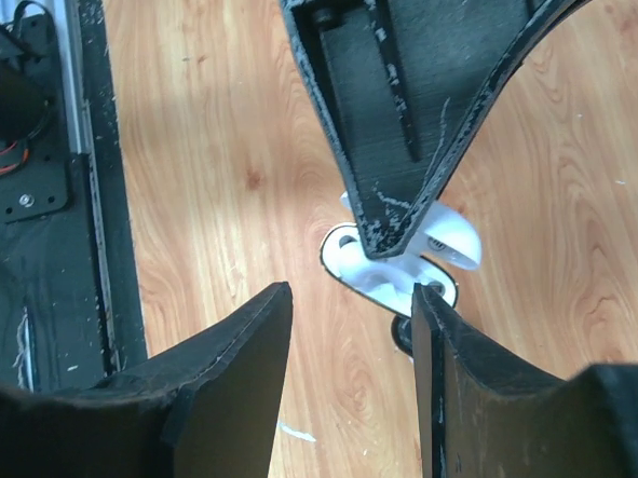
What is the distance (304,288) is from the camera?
38.3 centimetres

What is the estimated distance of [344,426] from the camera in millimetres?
358

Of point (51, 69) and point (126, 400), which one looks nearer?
point (126, 400)

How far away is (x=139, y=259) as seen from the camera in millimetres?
416

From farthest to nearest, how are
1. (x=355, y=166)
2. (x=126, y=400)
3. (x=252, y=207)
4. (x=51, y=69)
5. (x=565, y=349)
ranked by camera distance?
(x=51, y=69) → (x=252, y=207) → (x=565, y=349) → (x=355, y=166) → (x=126, y=400)

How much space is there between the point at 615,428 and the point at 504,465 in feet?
0.09

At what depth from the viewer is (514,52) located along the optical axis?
0.358ft

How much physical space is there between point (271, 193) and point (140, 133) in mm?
139

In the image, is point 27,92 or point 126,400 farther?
point 27,92

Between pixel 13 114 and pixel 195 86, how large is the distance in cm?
15.0

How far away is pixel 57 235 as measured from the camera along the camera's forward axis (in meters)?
0.43

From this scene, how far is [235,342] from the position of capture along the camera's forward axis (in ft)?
0.31

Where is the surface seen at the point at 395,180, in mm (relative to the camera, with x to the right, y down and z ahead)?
(24, -18, 139)

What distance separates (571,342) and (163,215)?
35.3cm

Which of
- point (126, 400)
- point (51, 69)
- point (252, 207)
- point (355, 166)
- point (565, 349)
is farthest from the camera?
point (51, 69)

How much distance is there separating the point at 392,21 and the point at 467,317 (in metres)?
0.28

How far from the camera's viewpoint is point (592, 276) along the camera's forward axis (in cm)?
34.1

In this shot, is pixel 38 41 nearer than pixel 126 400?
No

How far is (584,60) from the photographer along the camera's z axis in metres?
0.37

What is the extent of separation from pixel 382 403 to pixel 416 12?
30.1 centimetres

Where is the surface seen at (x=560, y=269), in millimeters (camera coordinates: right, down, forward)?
(190, 24, 346)

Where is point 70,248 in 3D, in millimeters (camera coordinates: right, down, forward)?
(-217, 8, 428)

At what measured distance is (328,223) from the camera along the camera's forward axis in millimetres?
389
